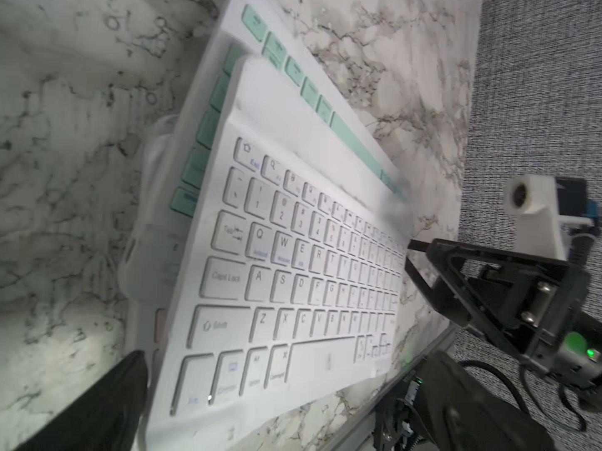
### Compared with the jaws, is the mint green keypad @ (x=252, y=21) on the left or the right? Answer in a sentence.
Measured against the claw, the mint green keypad @ (x=252, y=21) lies left.

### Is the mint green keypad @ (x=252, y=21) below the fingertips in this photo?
No.

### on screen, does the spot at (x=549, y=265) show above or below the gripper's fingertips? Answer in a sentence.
In the image, the spot at (x=549, y=265) is above the gripper's fingertips.

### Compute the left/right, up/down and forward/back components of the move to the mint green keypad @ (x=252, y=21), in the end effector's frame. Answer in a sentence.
Measured from the fingertips in gripper coordinates, the mint green keypad @ (x=252, y=21) lies 1.3 cm left, 10.1 cm up and 8.4 cm forward.

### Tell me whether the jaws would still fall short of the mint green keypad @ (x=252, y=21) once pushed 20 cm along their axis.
no

